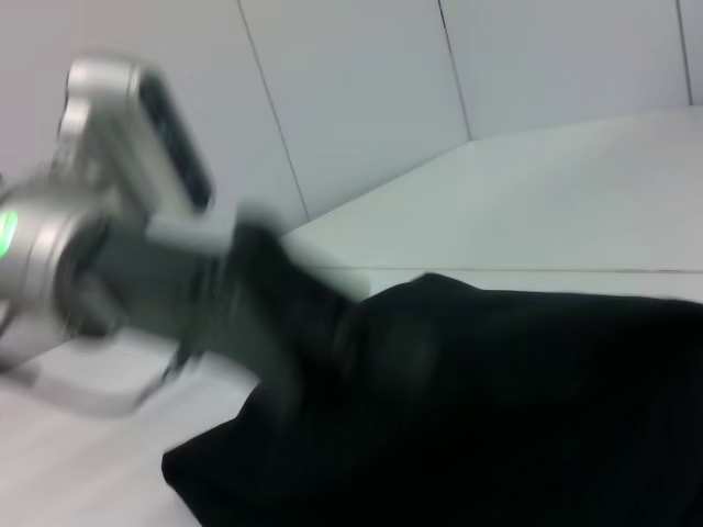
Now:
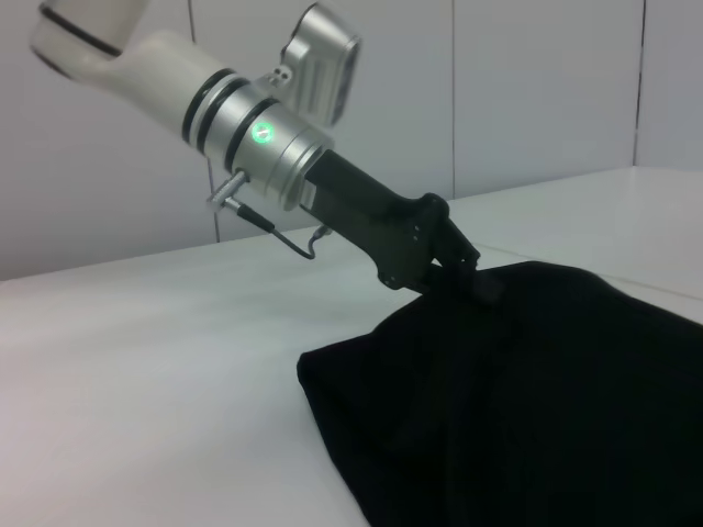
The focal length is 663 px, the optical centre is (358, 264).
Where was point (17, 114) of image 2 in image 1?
out of view
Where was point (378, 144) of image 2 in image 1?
[215, 189]
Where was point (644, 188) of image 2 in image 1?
[481, 161]
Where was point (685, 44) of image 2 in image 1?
[482, 16]
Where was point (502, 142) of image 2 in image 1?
[340, 152]
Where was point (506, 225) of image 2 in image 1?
[359, 237]
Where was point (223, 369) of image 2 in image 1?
[68, 499]
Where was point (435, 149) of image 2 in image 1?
[275, 178]
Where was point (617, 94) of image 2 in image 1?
[436, 79]
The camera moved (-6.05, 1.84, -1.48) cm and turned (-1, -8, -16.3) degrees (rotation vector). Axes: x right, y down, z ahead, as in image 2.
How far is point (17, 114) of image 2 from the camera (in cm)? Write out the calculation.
Match in image 1: out of view, so can't triangulate
Depth by eye: about 72.8 cm
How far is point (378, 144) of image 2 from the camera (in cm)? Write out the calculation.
Match in image 1: (215, 189)
Lens distortion: small
Corrected for the turn = (215, 189) rotated by (1, 8, 16.3) degrees = (336, 155)
Shift in x = 336 - 378 = -42 px
Pixels from centre = 336 - 358 = -22 px
Depth = (focal length * move right - pixels from centre * move ahead) / shift = (663 * (-6.05) - (-22) * (-1.48)) / (-42) = (-4011.15 - 32.56) / (-42) = -4043.71 / (-42) = 96.3 cm
